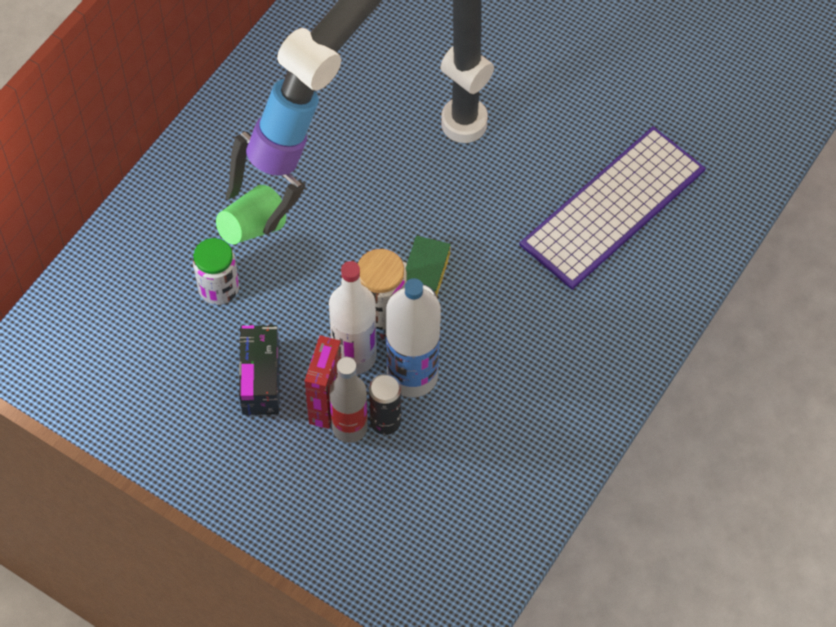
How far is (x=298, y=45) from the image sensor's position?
2.75 meters

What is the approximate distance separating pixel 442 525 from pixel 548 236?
58.0 centimetres

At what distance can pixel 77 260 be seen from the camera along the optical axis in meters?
3.32

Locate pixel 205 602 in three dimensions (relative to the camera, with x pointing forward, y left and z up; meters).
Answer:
(2.999, 0.342, -0.466)

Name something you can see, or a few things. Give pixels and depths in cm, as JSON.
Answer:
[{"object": "can", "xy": [384, 404], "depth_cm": 305.3}, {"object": "jar", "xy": [215, 271], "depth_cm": 317.7}]

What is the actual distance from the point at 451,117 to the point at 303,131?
2.078 feet

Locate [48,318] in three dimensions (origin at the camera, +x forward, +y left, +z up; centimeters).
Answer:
(326.4, 64.7, -0.9)

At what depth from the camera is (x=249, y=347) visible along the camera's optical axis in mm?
3154

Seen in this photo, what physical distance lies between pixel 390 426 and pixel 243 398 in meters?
0.25

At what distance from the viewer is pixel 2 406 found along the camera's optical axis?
9.238 feet

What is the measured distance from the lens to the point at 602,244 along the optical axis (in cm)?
332.6

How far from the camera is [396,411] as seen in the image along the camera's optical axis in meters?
3.09

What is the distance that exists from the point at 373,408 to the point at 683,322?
0.59 meters

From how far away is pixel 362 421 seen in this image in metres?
3.10

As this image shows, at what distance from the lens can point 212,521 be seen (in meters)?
3.09

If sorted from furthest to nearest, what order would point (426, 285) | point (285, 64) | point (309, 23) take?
point (309, 23) → point (426, 285) → point (285, 64)

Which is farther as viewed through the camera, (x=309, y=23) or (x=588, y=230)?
(x=309, y=23)
